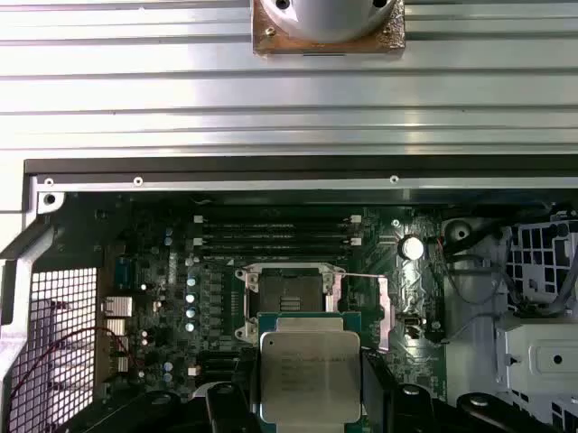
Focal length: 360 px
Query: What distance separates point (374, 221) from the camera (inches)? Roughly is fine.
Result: Its depth is about 13 inches.
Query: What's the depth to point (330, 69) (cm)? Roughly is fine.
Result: It's 37 centimeters away.
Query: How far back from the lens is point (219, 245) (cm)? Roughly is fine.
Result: 34 centimeters from the camera.
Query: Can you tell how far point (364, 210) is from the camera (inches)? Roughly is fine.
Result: I'd estimate 13 inches.
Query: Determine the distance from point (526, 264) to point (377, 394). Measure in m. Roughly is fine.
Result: Estimated: 0.26 meters.
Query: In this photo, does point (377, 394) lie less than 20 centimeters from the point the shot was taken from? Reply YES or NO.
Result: YES
